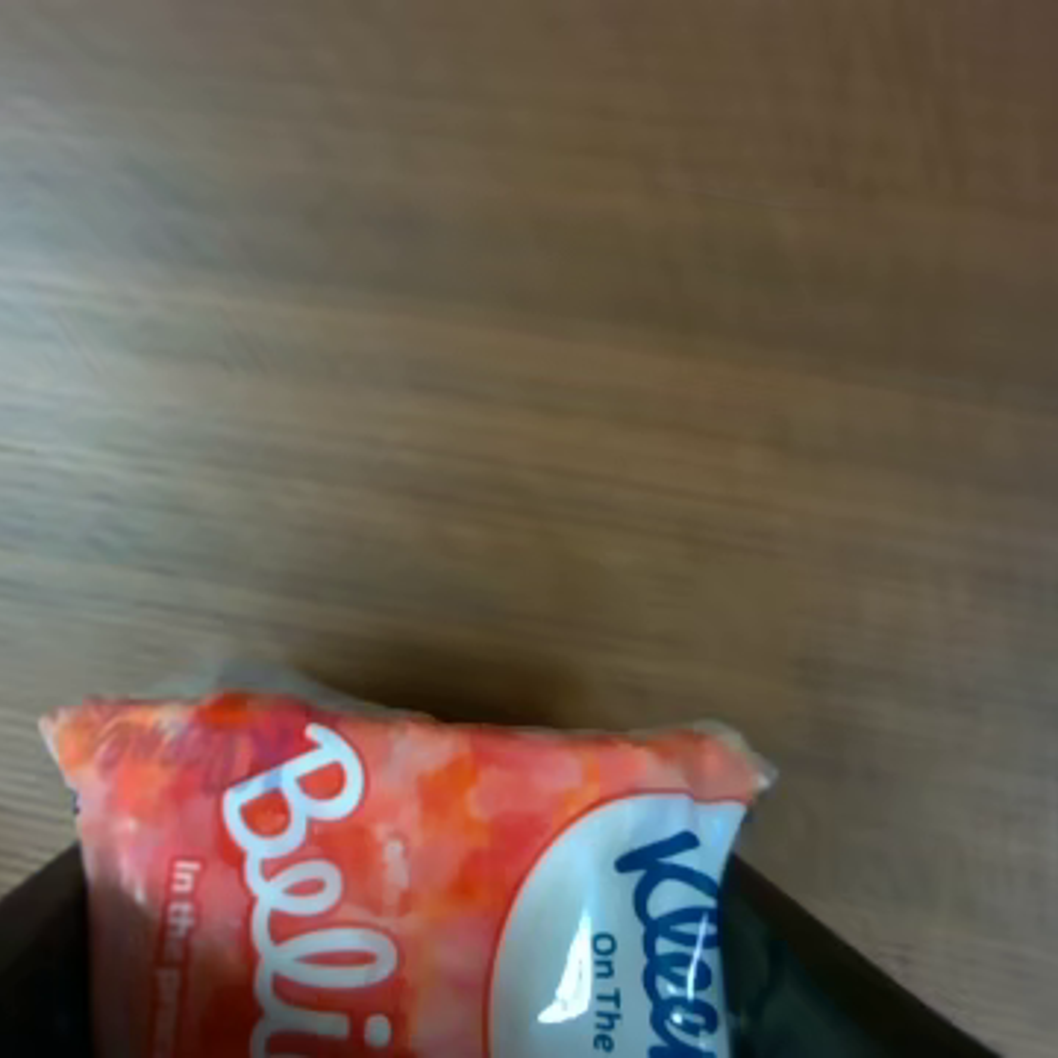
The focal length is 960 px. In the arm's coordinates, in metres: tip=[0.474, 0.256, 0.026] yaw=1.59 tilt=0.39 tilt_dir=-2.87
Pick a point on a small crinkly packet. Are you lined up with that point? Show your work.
Small crinkly packet: pixel (401, 886)
Where the gripper would land: (400, 877)
Offset right in the picture ≈ 0.001 m
Offset up in the picture ≈ 0.007 m
Picture right, in the arm's axes = (cos(yaw), sin(yaw)) = (cos(1.59), sin(1.59)) = (-0.019, 1.000)
Picture up, in the arm's axes = (-sin(yaw), cos(yaw)) = (-1.000, -0.019)
Move = offset right · picture right + offset up · picture up = 0.001 · (-0.019, 1.000) + 0.007 · (-1.000, -0.019) = (-0.007, 0.001) m
Target = tip + move = (0.474, 0.256) + (-0.007, 0.001) = (0.467, 0.257) m
Distance to move = √((-0.007)² + 0.001²) = 0.007 m
Lined up (within 0.02 m)? 0.007 < 0.02, so yes
